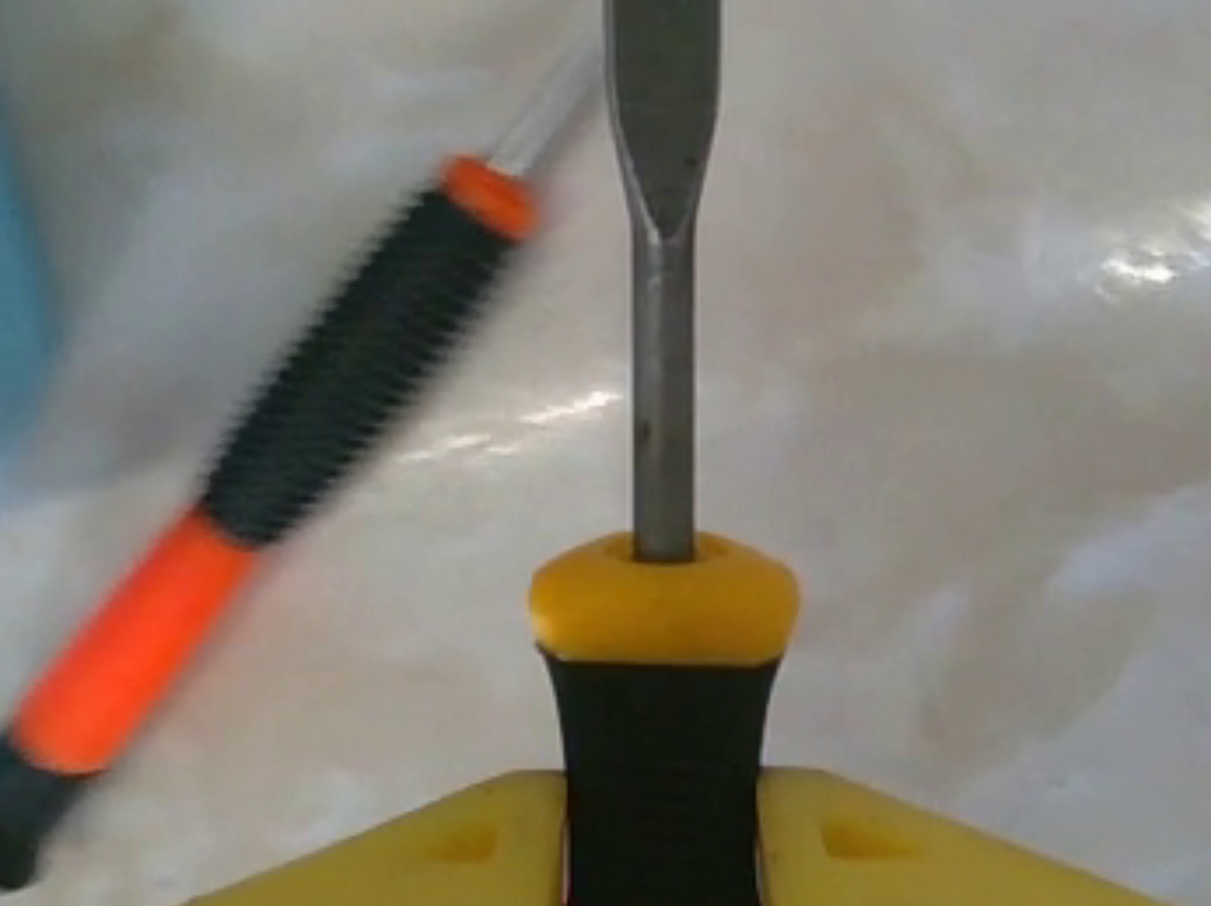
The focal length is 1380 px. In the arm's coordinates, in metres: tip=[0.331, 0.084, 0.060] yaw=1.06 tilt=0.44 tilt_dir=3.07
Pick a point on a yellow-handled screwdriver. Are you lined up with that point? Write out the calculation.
Yellow-handled screwdriver: at (649, 169)
Where the gripper would land: (653, 842)
Offset right in the image ≈ 0.001 m
Offset up in the image ≈ 0.044 m
Image right, in the arm's axes = (cos(yaw), sin(yaw)) = (cos(1.06), sin(1.06)) = (0.489, 0.872)
Image up, in the arm's axes = (-sin(yaw), cos(yaw)) = (-0.872, 0.489)
Move = offset right * image right + offset up * image up = 0.001 * (0.489, 0.872) + 0.044 * (-0.872, 0.489) = (-0.038, 0.022) m
Goal = tip + move = (0.331, 0.084) + (-0.038, 0.022) = (0.293, 0.106) m
Length of the move = sqrt((-0.038)^2 + 0.022^2) = 0.044 m
Lined up (within 0.02 m)? 0.044 >= 0.02, so no
